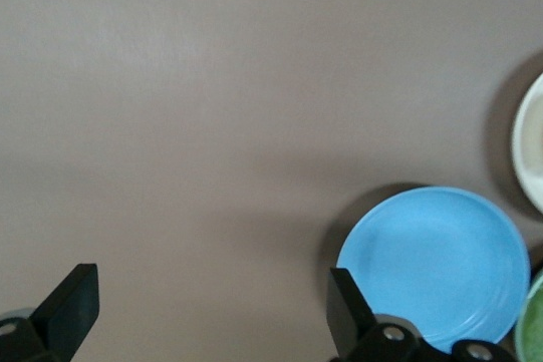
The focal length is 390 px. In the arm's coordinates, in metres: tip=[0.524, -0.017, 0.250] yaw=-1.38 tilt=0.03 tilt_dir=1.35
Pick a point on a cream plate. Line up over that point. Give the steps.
Cream plate: at (527, 145)
Where the gripper would land: (236, 179)
Error right in the image ≈ 0.299 m
Error up in the image ≈ 0.032 m
Image right, in the arm's axes = (cos(yaw), sin(yaw)) = (cos(-1.38), sin(-1.38)) = (0.190, -0.982)
Image up, in the arm's axes = (-sin(yaw), cos(yaw)) = (0.982, 0.190)
Move = error right × image right + error up × image up = 0.299 × (0.190, -0.982) + 0.032 × (0.982, 0.190) = (0.088, -0.288) m
Goal = tip + move = (0.524, -0.017) + (0.088, -0.288) = (0.612, -0.305) m
Length of the move = √(0.088² + (-0.288)²) = 0.301 m
Lined up before the move (within 0.02 m)? 0.301 ≥ 0.02, so no
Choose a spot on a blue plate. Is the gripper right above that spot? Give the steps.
Blue plate: at (435, 261)
Where the gripper would land: (236, 179)
Error right in the image ≈ 0.213 m
Error up in the image ≈ -0.092 m
Image right, in the arm's axes = (cos(yaw), sin(yaw)) = (cos(-1.38), sin(-1.38)) = (0.190, -0.982)
Image up, in the arm's axes = (-sin(yaw), cos(yaw)) = (0.982, 0.190)
Move = error right × image right + error up × image up = 0.213 × (0.190, -0.982) + (-0.092) × (0.982, 0.190) = (-0.050, -0.227) m
Goal = tip + move = (0.524, -0.017) + (-0.050, -0.227) = (0.474, -0.244) m
Length of the move = √((-0.050)² + (-0.227)²) = 0.232 m
Lined up (within 0.02 m)? 0.232 ≥ 0.02, so no
